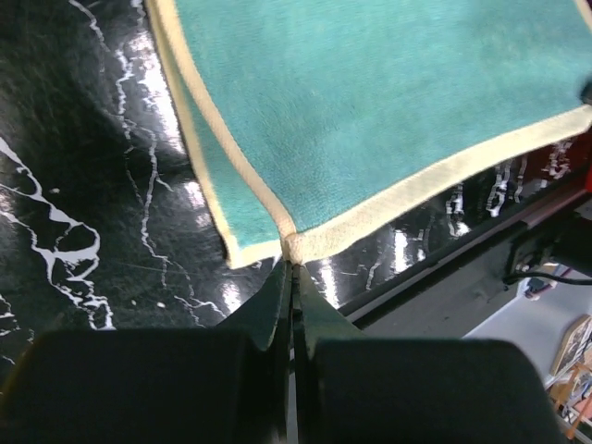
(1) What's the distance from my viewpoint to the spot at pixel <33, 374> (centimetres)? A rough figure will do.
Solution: ~3 centimetres
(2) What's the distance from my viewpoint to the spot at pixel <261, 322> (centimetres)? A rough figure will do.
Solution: ~8 centimetres
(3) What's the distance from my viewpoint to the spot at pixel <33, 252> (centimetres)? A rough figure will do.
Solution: ~16 centimetres
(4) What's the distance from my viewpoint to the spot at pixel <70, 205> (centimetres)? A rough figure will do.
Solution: ~16 centimetres
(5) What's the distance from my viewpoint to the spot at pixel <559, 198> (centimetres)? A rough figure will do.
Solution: ~43 centimetres
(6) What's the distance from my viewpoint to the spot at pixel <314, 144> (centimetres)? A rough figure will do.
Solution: ~16 centimetres
